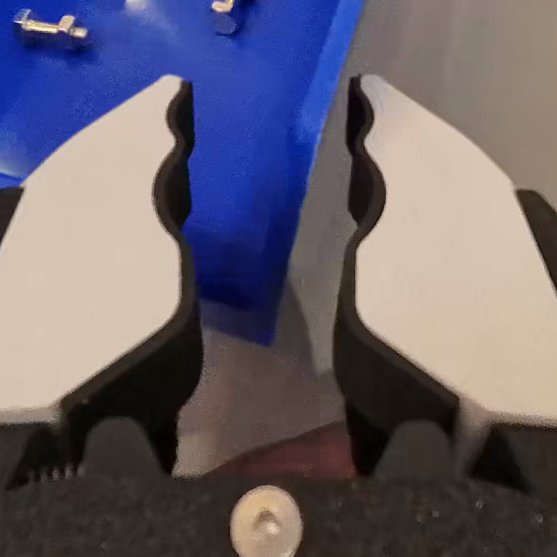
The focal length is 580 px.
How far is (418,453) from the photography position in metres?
0.064

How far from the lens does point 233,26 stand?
22.3 centimetres

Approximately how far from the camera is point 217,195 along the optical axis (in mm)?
201

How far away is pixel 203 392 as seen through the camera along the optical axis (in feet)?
0.587

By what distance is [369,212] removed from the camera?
97 mm

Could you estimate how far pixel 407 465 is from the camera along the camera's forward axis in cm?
6.4

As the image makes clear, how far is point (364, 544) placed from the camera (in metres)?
0.056

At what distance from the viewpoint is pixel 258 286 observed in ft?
0.433
